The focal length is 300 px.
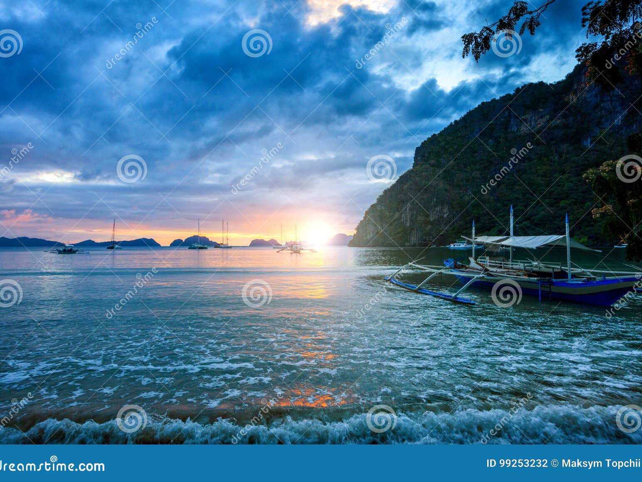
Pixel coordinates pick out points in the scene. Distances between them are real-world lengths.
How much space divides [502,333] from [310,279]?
1007 inches

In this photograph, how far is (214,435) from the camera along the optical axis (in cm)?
603

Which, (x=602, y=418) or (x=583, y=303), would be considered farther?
(x=583, y=303)

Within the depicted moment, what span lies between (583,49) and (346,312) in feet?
49.5

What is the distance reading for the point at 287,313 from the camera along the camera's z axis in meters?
18.2

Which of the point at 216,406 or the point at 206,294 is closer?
the point at 216,406

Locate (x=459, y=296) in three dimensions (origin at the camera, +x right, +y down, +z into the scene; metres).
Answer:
(10.34, 4.18, 22.24)

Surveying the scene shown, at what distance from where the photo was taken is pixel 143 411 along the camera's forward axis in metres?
6.74

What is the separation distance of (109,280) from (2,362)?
28244mm

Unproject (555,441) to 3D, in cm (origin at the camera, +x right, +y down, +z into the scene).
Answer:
(465, 397, 589)

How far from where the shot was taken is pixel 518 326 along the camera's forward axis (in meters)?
14.3

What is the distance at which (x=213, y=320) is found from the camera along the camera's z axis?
16126mm

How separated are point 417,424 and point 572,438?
3000 mm

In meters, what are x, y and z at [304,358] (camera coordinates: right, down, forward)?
(-0.57, 4.13, 10.44)

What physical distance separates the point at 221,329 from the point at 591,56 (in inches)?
660

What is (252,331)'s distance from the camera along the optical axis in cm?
1394

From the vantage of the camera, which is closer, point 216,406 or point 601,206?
point 216,406

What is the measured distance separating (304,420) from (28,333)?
49.4 ft

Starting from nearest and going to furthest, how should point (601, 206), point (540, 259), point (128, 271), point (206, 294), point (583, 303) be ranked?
point (601, 206)
point (583, 303)
point (206, 294)
point (128, 271)
point (540, 259)

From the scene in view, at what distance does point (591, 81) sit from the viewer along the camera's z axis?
30.8ft

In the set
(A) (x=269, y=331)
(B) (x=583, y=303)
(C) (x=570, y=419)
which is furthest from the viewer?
(B) (x=583, y=303)

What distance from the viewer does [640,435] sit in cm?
587

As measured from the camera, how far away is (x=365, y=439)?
594 cm
